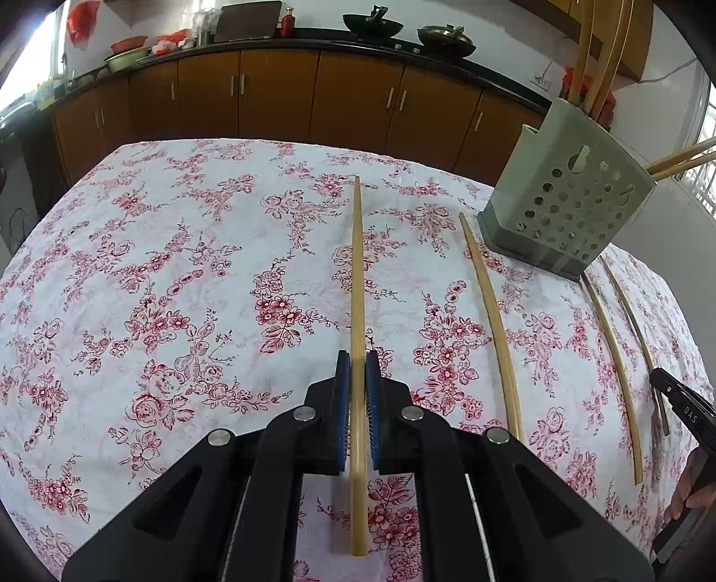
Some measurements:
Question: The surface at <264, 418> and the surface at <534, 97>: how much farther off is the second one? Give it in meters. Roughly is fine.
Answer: 1.14

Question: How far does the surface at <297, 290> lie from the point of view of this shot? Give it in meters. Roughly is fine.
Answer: 0.15

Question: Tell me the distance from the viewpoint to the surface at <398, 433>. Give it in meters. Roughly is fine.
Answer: 0.07

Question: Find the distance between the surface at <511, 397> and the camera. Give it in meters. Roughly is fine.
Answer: 0.13

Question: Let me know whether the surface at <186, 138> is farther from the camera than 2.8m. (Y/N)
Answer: N

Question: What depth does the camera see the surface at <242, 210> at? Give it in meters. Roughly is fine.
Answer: 0.19

